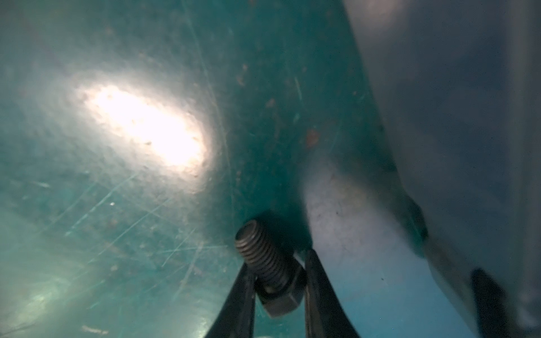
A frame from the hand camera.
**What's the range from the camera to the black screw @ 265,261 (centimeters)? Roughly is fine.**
8 centimeters.

